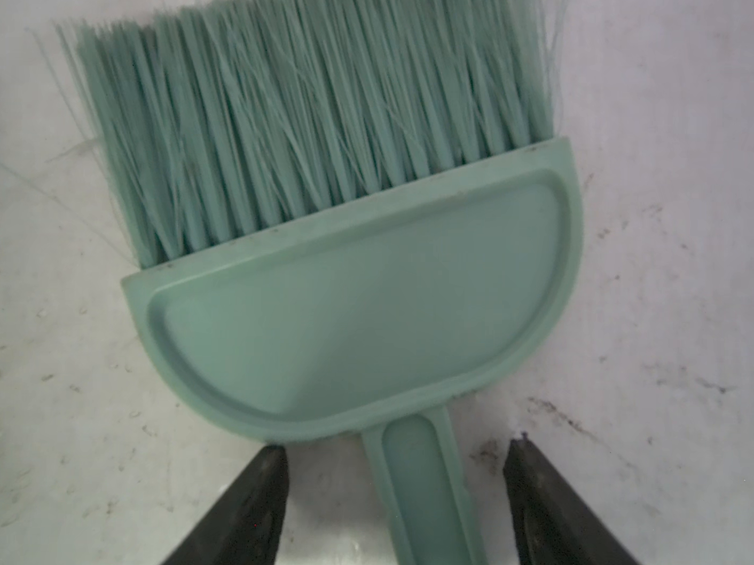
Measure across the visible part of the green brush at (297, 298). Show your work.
Actual size ≈ 11.2 cm
Endpoints: (141, 337), (581, 228)
Size in pixels = √((581 − 141)² + (337 − 228)²) = 453 px
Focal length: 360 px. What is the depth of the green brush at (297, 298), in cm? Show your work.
Distance = focal length × actual size / size in pixels = 360 × 11.2 / 453 = 8.9 cm
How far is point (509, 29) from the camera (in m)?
0.095
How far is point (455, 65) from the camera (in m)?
0.092
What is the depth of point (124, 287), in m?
0.090
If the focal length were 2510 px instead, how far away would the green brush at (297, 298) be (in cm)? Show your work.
Distance = focal length × actual size / size in pixels = 2510 × 11.2 / 453 = 62.1 cm
